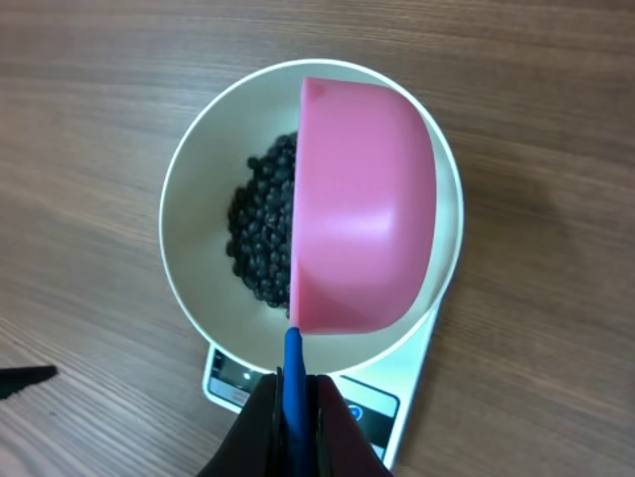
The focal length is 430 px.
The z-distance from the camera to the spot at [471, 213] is 11.7 inches.
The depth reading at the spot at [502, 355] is 11.3 inches.
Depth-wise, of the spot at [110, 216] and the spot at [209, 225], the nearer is the spot at [209, 225].
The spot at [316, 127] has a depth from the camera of 4.4 inches.
